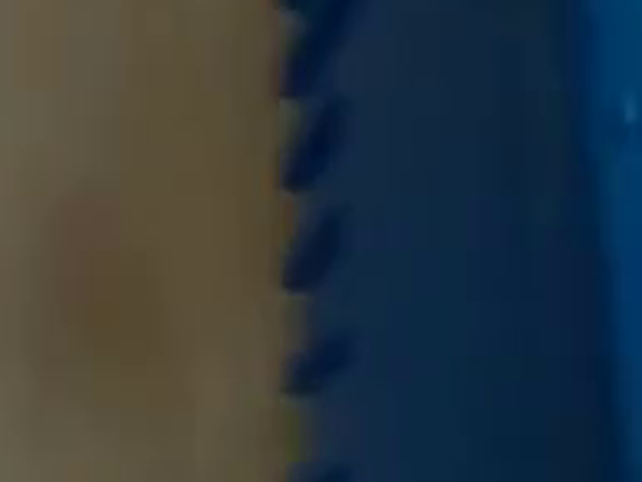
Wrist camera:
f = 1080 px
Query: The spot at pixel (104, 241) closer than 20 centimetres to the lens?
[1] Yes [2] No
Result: 2
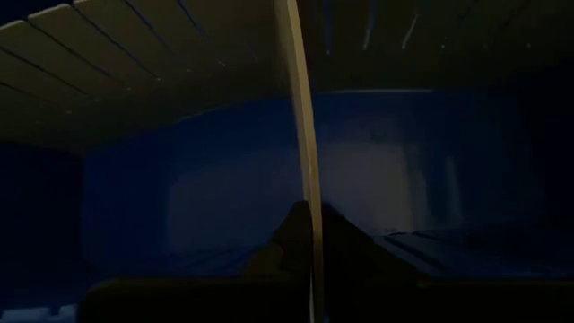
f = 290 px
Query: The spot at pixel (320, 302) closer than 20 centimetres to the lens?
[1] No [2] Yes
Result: 2
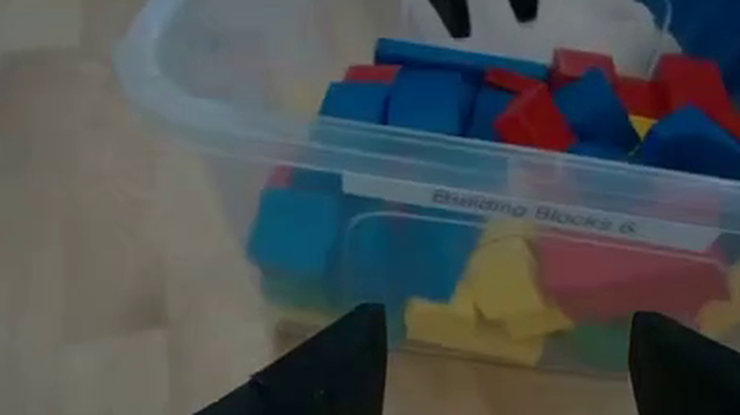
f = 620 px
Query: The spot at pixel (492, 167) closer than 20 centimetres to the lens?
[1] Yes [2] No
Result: 1
